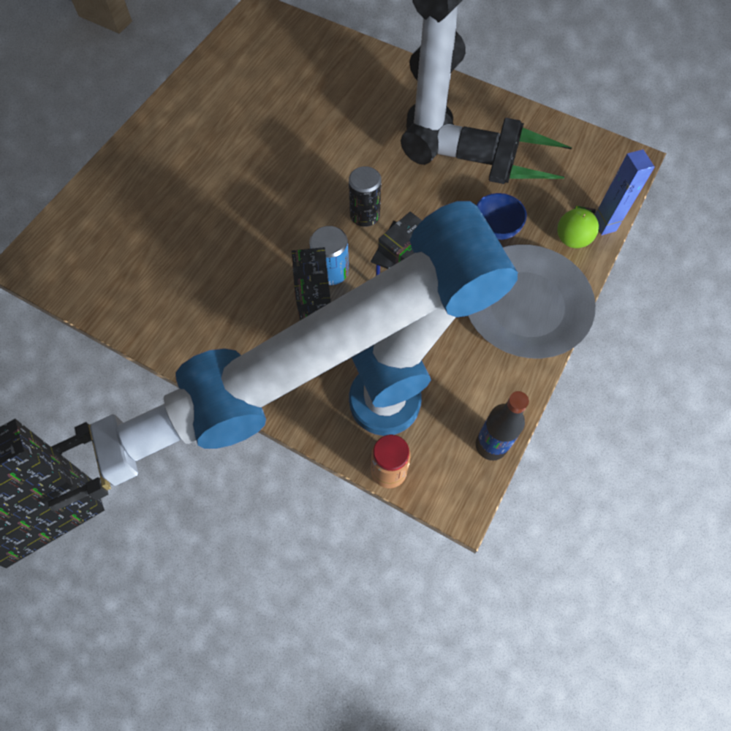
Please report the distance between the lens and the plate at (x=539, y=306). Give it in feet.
4.3 ft.
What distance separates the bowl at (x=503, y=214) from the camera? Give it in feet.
4.5 ft.
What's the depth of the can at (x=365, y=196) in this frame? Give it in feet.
4.2 ft.
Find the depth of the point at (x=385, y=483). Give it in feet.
3.7 ft.
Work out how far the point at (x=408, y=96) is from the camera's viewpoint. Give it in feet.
5.0 ft.
